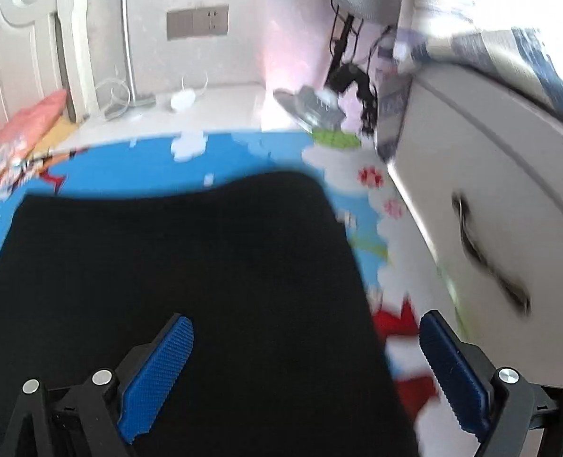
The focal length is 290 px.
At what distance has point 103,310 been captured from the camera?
16.1 centimetres

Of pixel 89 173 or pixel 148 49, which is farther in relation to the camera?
pixel 148 49

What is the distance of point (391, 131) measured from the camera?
0.36 metres

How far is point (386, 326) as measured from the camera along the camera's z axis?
21.0 centimetres

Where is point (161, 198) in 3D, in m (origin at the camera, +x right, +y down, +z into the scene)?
(-0.087, -0.022, 0.197)

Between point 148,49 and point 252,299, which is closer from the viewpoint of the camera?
point 252,299

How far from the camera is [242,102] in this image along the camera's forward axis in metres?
0.65

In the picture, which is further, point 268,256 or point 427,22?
point 427,22

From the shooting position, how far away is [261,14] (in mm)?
628

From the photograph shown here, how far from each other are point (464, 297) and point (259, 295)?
0.18m

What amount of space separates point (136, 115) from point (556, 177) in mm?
776

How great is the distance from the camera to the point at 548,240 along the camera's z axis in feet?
0.40

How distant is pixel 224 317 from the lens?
0.507 ft

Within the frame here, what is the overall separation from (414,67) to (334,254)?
0.24m

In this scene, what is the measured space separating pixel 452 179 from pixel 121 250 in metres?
0.28

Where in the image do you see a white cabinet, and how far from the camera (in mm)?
(543, 226), 127 mm

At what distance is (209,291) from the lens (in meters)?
0.16

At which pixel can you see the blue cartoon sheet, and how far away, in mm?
(269, 150), 405 mm

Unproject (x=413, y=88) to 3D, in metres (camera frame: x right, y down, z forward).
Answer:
(0.154, -0.170, 0.295)
